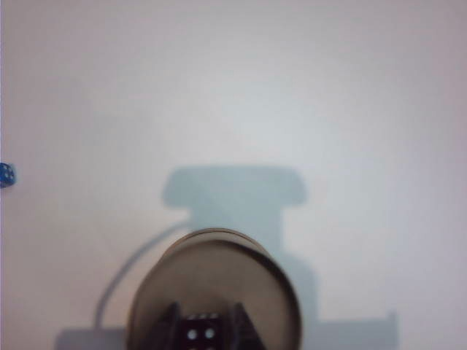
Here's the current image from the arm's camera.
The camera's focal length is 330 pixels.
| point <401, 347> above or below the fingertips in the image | below |
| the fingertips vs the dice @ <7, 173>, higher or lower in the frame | lower |
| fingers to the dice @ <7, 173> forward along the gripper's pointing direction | 9.8 centimeters |
